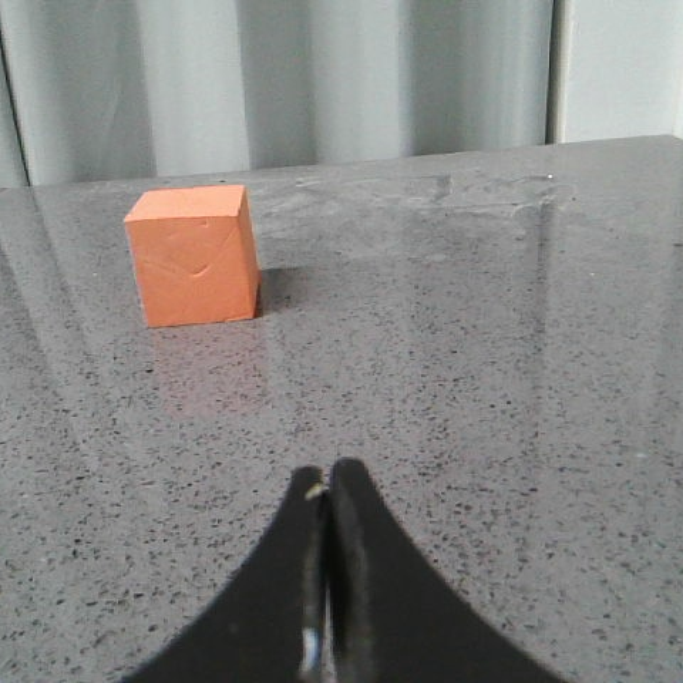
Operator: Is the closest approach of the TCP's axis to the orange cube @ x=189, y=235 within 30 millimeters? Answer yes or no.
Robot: No
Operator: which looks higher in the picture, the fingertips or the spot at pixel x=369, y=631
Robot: The fingertips
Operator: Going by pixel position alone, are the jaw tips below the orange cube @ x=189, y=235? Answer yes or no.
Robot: Yes
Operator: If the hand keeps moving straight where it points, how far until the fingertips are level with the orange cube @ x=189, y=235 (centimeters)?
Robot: 26.3 centimeters
